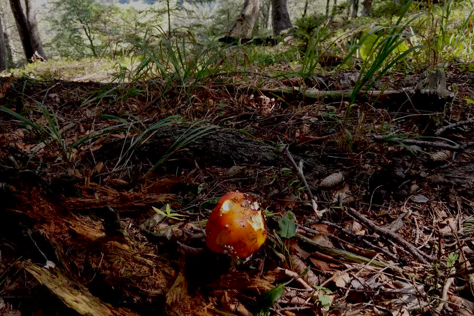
**How far apart are point <95, 152> and the mushroom at <236, 226> in real space, point to point? Round it.**
That's roughly 14 inches.

**Could you estimate how far the mushroom at <236, 226> is from the camera? Round it.**
Looks like 16 inches.

**When you look at this photo, can you tell me which of the two, point <95, 152> or the twig at <352, 235>, is positioned farther away from the camera that took it?**
Point <95, 152> is more distant.

**How far from the camera would you say point <220, 213> is? Round it.**
I'd say 16 inches.

**Quick one: depth of point <445, 226>? Round it.**
Close to 19 inches.

